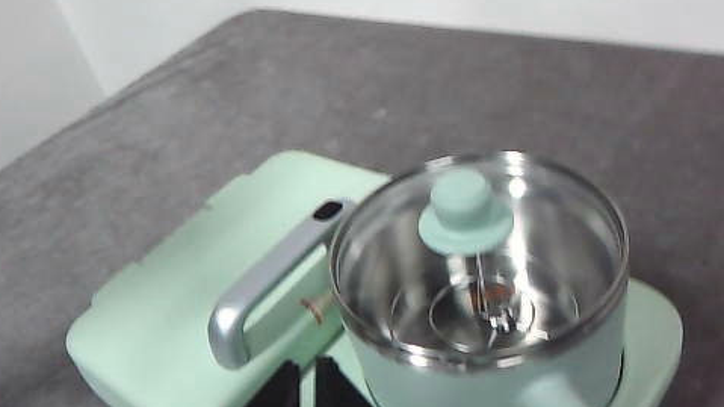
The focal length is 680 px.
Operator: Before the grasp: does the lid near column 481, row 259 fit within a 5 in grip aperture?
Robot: nope
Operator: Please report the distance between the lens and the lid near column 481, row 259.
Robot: about 14.4 in
